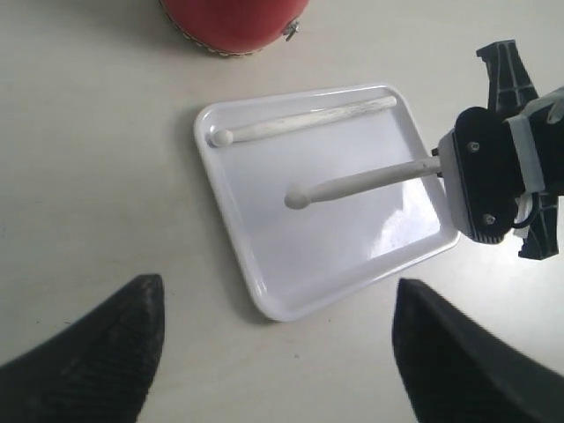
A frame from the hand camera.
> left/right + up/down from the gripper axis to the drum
left by 0.044 m / up by 0.073 m
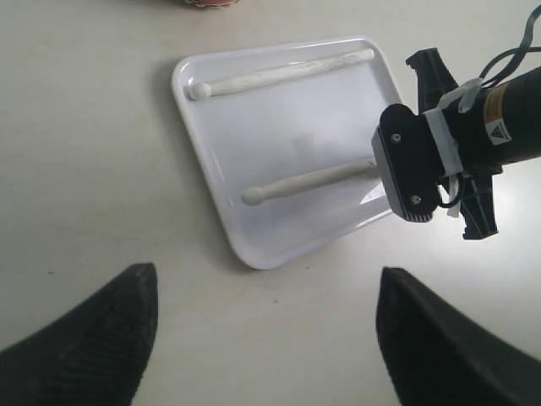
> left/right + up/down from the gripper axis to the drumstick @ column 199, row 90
left by 0.061 m / up by 0.022 m
